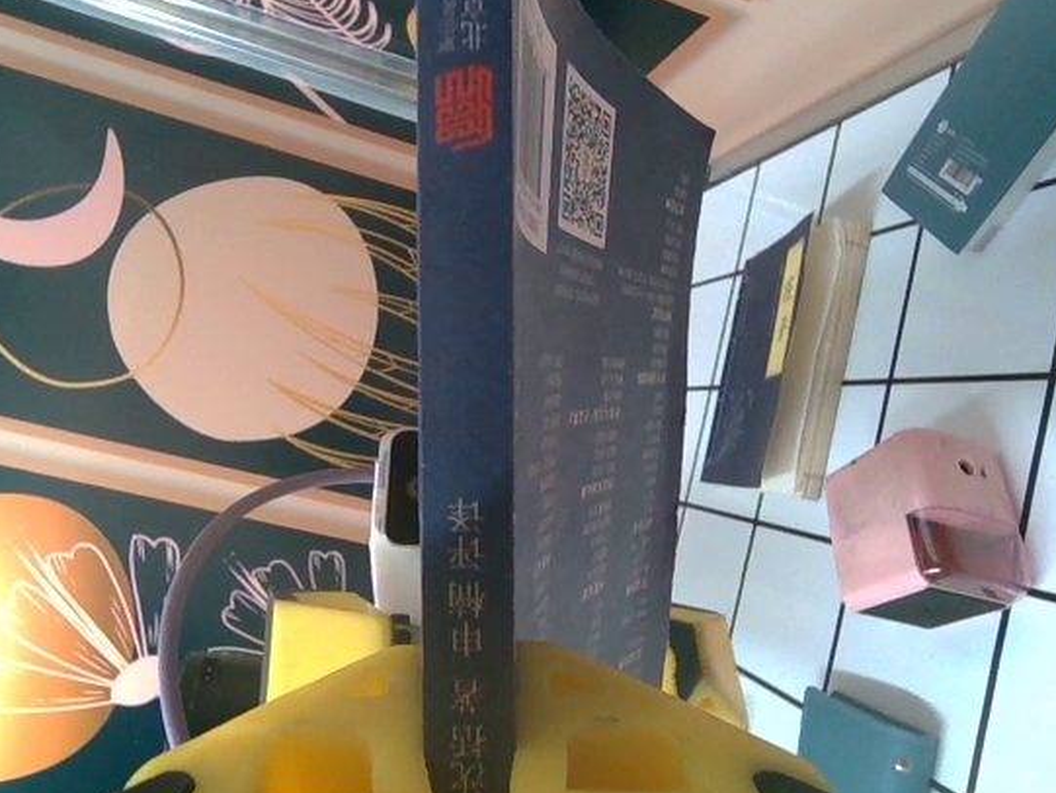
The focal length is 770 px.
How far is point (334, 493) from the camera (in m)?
0.750
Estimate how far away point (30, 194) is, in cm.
69.2
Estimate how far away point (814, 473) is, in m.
0.489
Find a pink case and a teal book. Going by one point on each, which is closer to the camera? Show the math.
Pink case: at (924, 512), depth ~ 34.3 cm
Teal book: at (1002, 122), depth ~ 40.1 cm
Depths: 34.3 < 40.1
Closer to the camera: pink case
